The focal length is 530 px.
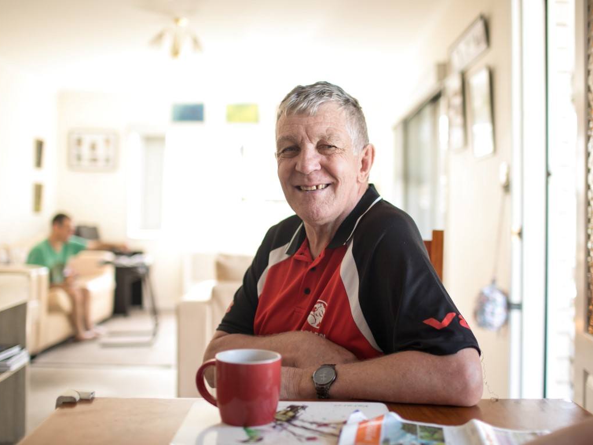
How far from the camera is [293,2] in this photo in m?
3.92

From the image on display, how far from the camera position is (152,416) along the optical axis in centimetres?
76

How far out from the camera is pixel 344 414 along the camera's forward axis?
0.73 metres

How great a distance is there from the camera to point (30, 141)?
6105 millimetres

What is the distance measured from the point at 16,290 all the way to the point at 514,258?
232 cm

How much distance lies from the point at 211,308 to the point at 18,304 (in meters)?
0.90

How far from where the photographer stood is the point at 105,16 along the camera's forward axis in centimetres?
421

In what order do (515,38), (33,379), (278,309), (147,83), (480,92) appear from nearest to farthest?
(278,309)
(515,38)
(480,92)
(33,379)
(147,83)

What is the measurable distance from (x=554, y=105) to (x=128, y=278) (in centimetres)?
493

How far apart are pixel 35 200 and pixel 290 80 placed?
10.9 ft

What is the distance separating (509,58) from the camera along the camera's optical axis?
2.54m

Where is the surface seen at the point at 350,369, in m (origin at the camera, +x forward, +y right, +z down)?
(0.88, 0.09, 0.25)

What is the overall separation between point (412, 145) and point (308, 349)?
193 inches

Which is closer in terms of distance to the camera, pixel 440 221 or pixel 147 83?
pixel 440 221

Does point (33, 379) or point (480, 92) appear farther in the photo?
point (33, 379)

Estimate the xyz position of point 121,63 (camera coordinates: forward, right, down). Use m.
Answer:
(5.59, -1.84, -1.68)

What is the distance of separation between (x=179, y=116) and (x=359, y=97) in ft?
7.62

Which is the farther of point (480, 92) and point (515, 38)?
point (480, 92)

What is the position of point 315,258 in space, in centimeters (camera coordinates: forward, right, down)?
(119, 4, 8)

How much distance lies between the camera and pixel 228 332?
1.24m

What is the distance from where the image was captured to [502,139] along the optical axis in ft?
8.72

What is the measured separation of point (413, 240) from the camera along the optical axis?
39.3 inches

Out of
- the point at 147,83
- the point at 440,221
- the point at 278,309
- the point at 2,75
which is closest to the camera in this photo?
the point at 278,309
